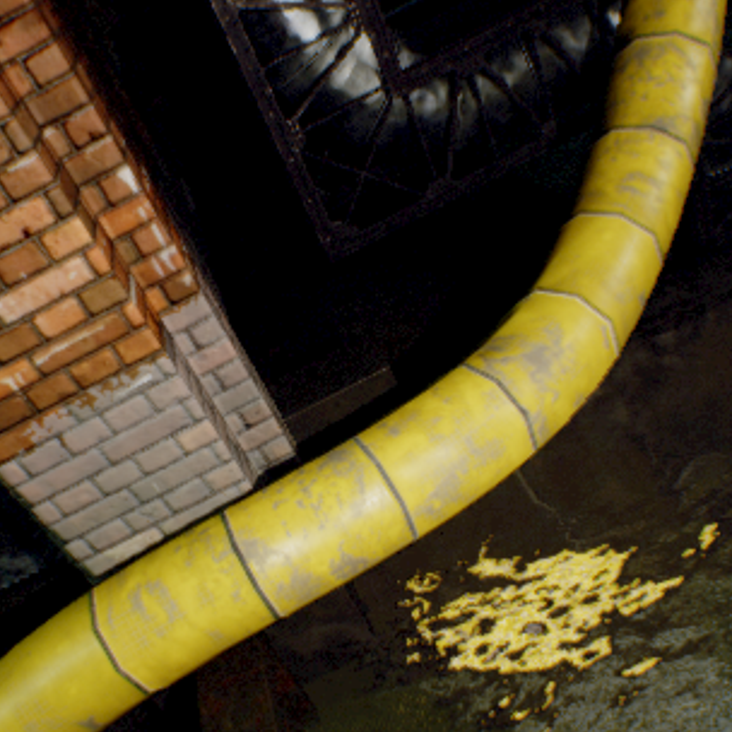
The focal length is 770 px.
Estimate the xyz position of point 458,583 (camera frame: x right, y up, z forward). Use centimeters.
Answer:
(36, -88, 307)

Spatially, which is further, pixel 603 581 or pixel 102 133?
pixel 603 581

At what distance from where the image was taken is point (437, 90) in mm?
4053

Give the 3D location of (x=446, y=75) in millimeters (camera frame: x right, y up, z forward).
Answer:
(385, 1450, 4060)

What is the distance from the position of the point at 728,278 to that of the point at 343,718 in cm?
251

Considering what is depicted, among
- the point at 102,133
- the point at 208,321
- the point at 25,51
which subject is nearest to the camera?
the point at 25,51

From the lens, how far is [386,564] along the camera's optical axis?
10.4 ft

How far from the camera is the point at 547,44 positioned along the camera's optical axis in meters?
4.13

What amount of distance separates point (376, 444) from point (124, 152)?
122 centimetres

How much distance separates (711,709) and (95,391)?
224cm

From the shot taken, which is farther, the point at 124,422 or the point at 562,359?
the point at 562,359

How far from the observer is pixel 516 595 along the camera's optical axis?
2967 millimetres

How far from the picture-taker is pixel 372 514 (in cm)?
237

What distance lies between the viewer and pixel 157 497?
253 cm

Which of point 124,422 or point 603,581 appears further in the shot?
point 603,581

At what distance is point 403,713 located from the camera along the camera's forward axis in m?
2.76

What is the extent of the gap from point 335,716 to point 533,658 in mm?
767

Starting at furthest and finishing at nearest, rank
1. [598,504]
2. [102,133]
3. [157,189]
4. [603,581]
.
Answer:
[157,189]
[598,504]
[603,581]
[102,133]

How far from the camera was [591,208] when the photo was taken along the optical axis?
310 cm

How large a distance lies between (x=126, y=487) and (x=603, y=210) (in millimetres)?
2043

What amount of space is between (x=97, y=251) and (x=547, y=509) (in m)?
2.02

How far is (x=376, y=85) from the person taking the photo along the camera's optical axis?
12.9 feet

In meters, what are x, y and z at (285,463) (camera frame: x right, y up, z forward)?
(-0.32, -0.39, 2.96)
